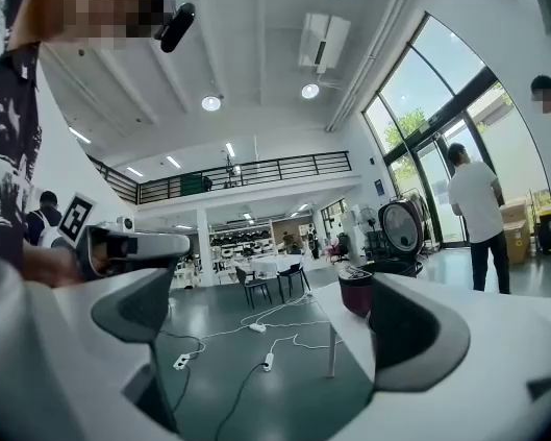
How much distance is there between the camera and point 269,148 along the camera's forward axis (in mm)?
5459

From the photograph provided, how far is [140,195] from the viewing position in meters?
4.548

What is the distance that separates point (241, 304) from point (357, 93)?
6293 mm

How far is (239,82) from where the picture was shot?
3.866 meters

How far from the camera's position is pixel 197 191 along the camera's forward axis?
4.801 meters

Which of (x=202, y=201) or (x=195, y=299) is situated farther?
(x=202, y=201)

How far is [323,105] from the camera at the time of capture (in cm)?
523.4

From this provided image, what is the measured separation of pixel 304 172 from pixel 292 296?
397.4 centimetres

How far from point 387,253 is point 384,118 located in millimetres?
3769

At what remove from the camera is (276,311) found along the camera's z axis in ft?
7.764

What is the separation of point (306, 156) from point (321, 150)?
2.945 ft

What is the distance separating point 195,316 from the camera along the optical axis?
7.719 feet

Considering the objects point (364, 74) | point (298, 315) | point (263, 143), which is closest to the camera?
point (298, 315)

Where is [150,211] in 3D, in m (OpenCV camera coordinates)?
(-4.160, -0.205, 4.355)

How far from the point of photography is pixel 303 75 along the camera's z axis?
3819 millimetres

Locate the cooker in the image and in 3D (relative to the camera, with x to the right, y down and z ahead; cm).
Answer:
(393, 240), at (61.7, 11.8, 73.1)

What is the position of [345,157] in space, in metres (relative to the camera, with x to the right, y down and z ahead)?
(2.658, -2.288, 5.353)

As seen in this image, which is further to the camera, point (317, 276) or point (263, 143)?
point (263, 143)
